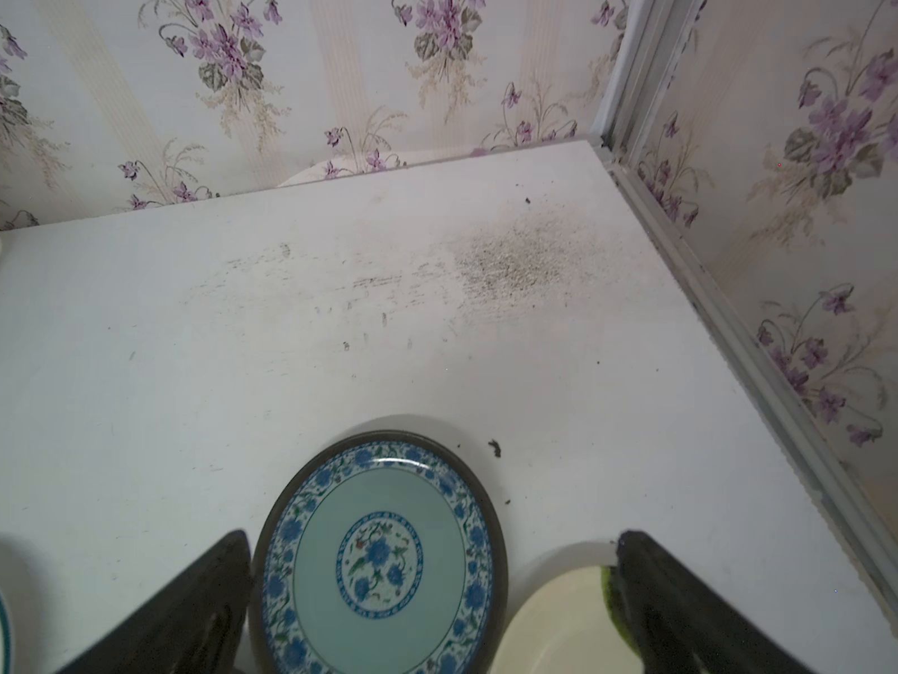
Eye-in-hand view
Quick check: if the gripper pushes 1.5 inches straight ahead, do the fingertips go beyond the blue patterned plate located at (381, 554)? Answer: nope
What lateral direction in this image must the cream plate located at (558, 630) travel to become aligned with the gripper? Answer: left
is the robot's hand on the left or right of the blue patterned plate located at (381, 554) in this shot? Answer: right
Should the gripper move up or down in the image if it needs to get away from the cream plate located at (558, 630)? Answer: up
